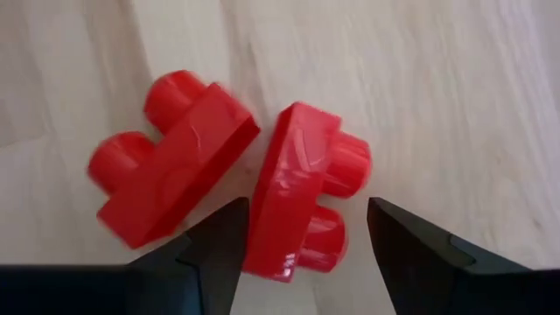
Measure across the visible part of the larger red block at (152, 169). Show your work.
True size ≈ 6.1 cm
Edge pixels: (105, 223), (222, 90)
Size in the image = √((222 - 105)² + (223 - 90)²) = 177 px
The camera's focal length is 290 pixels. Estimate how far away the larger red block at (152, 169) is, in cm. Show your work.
Depth = focal length × true size / size in the image = 290 × 6.1 / 177 = 10.0 cm
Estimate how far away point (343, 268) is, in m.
0.133
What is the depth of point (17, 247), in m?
0.125
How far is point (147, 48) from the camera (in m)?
0.128
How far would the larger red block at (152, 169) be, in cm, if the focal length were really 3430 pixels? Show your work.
Depth = focal length × true size / size in the image = 3430 × 6.1 / 177 = 118.2 cm
